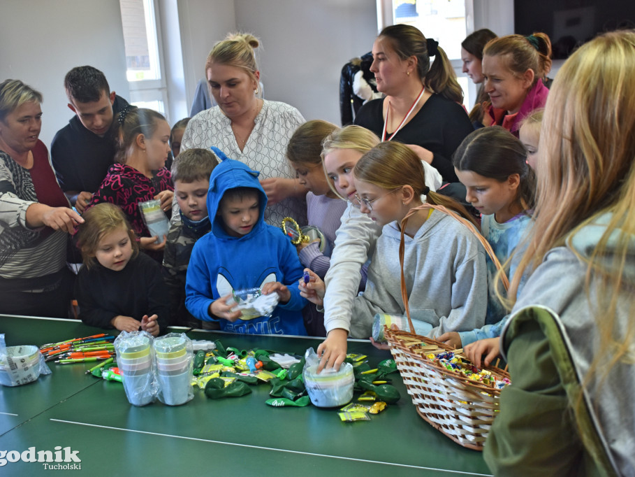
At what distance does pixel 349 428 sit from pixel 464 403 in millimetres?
281

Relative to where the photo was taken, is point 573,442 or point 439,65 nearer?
point 573,442

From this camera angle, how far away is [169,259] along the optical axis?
95.2 inches

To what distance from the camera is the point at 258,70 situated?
261cm

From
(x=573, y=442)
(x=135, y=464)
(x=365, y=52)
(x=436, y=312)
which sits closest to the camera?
(x=573, y=442)

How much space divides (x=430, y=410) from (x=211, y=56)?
5.92 ft

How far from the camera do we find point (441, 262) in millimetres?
1701

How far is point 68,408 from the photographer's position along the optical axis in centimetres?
153

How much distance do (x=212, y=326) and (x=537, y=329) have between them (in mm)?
1675

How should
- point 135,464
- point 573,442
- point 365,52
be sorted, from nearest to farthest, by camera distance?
point 573,442 < point 135,464 < point 365,52

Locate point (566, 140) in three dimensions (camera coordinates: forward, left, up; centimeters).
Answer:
(80, -34, 13)

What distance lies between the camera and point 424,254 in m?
1.74

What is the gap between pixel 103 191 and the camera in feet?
8.78

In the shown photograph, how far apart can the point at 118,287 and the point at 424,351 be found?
1364 millimetres

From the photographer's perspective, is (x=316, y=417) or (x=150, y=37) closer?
(x=316, y=417)

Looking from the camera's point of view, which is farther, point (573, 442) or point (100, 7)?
point (100, 7)

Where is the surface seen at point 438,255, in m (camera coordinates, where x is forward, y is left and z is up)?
(1.71, -0.35, -0.05)

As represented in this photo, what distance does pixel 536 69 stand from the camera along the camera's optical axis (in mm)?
2550

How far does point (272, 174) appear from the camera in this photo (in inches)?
100

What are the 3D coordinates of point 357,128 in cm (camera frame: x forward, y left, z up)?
(209, -14, 39)

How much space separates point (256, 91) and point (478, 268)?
141 centimetres

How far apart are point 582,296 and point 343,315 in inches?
39.3

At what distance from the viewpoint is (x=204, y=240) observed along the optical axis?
7.10ft
